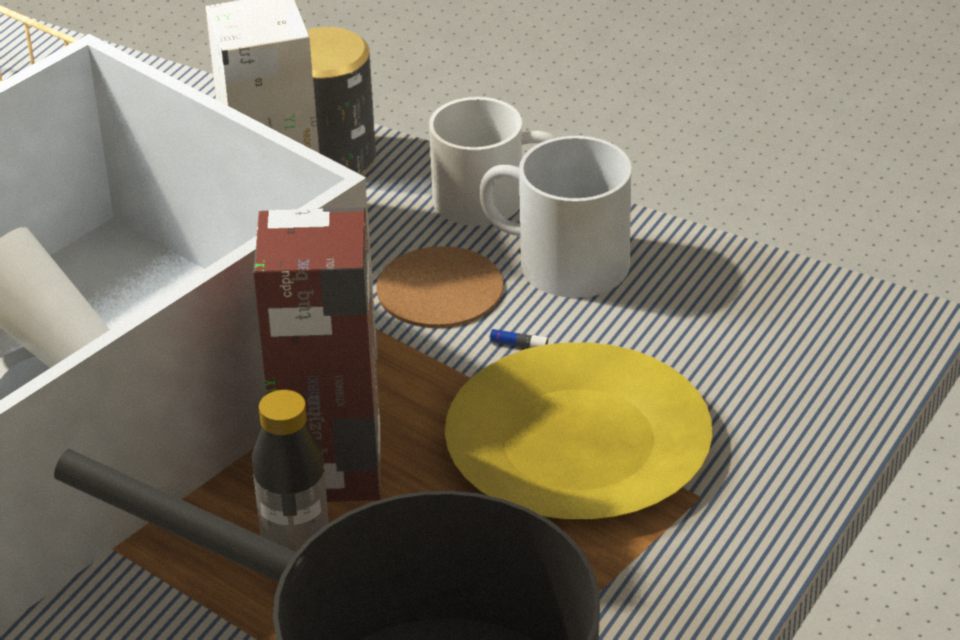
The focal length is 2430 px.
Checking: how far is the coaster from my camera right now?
Close to 6.2 ft.

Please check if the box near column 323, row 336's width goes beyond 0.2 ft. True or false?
true

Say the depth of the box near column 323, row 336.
Roughly 5.3 ft from the viewpoint.

